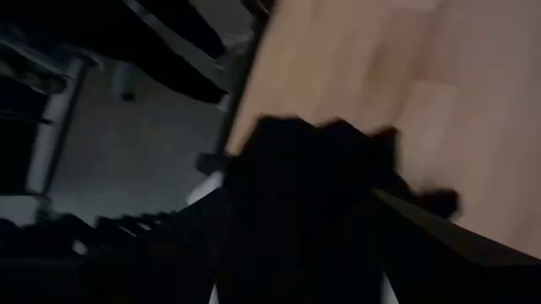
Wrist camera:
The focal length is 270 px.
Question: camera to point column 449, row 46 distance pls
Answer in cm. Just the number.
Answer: 28.8

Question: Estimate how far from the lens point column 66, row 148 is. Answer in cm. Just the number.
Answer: 180.7

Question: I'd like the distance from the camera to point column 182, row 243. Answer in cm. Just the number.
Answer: 6.6

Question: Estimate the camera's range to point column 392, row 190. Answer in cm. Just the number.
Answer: 26.0

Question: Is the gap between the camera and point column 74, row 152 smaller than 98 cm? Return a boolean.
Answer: False

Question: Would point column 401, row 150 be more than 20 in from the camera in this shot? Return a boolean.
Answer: False

